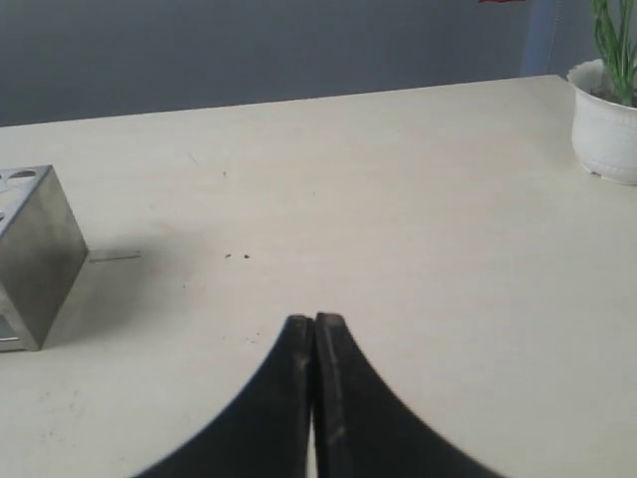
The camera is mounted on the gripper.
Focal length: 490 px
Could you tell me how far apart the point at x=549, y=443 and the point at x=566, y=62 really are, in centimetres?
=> 70.3 cm
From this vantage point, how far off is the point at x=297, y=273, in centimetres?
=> 39.0 cm
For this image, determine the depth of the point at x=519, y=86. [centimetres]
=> 64.9 cm
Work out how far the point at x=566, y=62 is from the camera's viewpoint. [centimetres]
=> 79.8 cm
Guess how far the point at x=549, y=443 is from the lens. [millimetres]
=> 269 mm
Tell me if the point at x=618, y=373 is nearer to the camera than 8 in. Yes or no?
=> no
